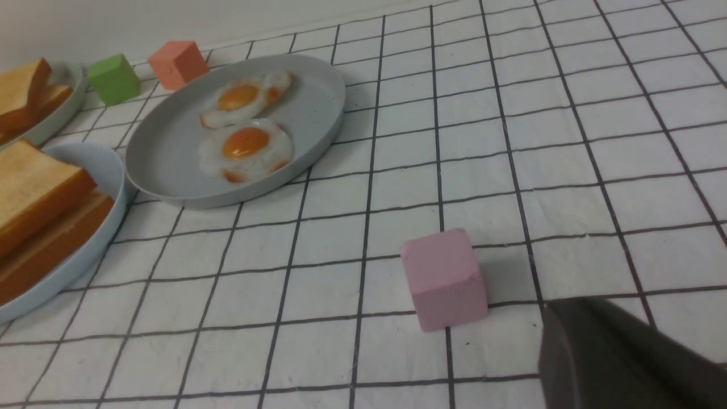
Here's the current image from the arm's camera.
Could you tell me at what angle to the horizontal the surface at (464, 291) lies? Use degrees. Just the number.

87

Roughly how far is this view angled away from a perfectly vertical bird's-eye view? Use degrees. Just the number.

47

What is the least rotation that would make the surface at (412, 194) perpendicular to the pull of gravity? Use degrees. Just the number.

0

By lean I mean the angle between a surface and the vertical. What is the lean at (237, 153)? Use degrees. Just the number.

83

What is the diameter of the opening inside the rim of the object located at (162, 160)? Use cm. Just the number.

17.8

